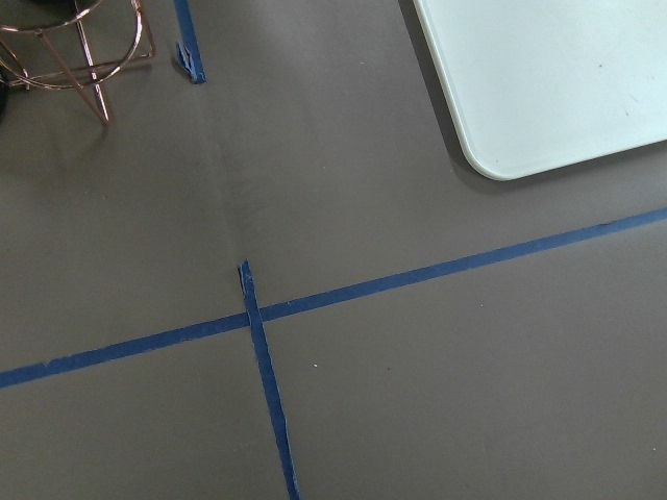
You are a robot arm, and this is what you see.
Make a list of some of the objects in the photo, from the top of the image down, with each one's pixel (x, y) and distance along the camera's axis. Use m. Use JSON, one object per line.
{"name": "copper wire stand", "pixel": [87, 81], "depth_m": 0.342}
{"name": "white plastic tray", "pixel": [530, 88], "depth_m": 0.414}

